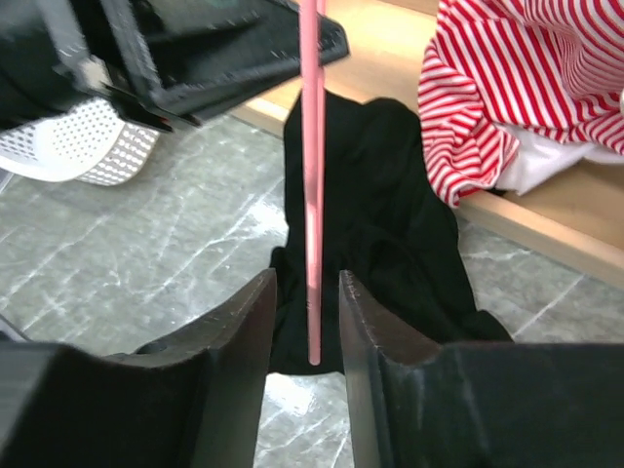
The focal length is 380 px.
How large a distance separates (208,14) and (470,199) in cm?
28.1

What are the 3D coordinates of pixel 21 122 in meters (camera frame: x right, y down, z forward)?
(-0.136, -0.050, 0.173)

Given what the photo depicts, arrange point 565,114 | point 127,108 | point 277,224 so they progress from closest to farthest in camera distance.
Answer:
point 127,108 → point 565,114 → point 277,224

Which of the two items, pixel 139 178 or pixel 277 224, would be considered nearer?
pixel 277 224

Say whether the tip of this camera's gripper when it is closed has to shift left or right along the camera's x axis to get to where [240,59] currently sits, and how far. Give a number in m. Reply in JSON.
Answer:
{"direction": "left", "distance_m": 0.027}

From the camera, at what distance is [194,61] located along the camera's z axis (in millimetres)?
155

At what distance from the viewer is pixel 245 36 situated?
0.517 feet

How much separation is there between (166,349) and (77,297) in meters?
0.49

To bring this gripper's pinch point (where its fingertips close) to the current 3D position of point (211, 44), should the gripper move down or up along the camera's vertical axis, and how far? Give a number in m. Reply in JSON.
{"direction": "up", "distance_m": 0.095}

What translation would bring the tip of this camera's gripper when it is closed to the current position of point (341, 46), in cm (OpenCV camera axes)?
(1.5, -9.7, 1.3)

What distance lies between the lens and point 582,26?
0.21m

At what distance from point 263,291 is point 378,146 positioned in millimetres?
286

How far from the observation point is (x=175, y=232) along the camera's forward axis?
0.47 metres

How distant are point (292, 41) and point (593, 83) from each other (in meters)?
0.21

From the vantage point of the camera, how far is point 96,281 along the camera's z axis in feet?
1.57

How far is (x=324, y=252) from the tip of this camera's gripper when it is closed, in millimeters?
246

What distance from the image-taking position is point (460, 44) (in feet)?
1.11

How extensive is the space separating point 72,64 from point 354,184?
11.51 inches

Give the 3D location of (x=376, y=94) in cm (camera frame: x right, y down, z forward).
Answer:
(6.9, -16.5, 45.9)

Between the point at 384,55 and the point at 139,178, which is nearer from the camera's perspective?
the point at 384,55

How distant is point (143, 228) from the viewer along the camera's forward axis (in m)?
0.48

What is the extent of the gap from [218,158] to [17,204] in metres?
0.31

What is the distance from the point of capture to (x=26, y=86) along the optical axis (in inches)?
6.11

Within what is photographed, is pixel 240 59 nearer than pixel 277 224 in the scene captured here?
Yes

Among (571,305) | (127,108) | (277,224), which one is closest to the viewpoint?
(127,108)

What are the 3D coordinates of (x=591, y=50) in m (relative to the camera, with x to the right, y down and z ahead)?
(0.155, -0.104, 0.216)

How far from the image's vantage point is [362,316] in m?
0.10
